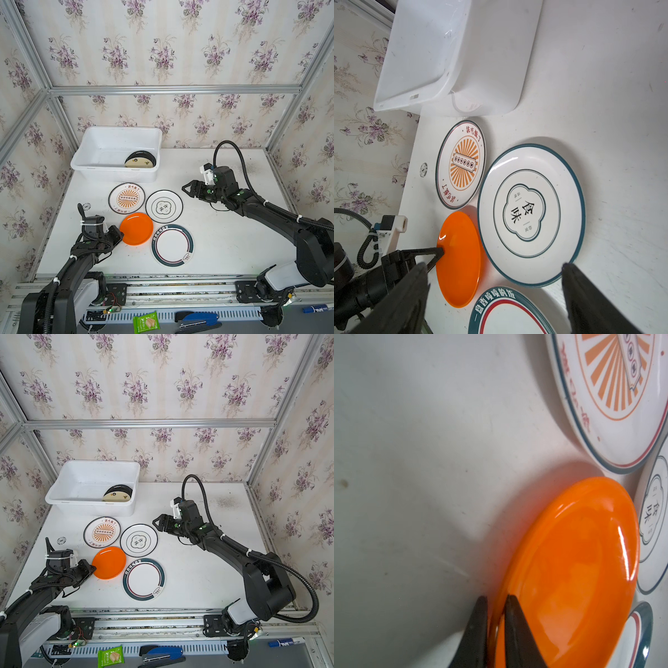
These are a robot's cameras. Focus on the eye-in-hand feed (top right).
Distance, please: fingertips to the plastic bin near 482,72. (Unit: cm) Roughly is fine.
22 cm, roughly.
